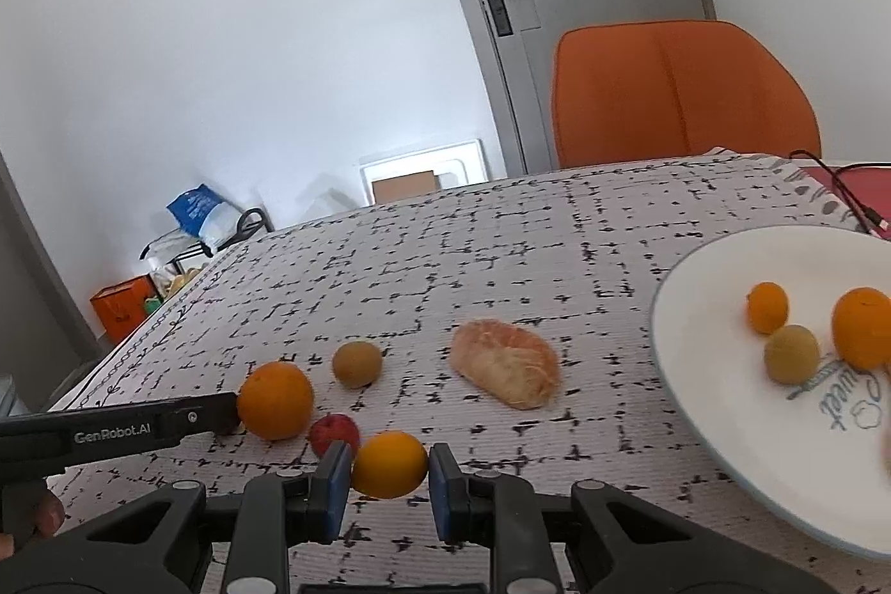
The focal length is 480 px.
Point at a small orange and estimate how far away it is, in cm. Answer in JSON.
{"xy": [274, 399], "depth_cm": 23.0}
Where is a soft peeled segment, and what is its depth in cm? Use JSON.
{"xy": [508, 362], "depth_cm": 22.1}
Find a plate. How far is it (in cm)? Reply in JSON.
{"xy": [786, 468], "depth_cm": 12.8}
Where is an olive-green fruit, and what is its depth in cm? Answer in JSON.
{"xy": [793, 350], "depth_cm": 14.9}
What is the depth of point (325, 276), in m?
0.408
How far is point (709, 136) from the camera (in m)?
0.592
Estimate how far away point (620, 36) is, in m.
0.585
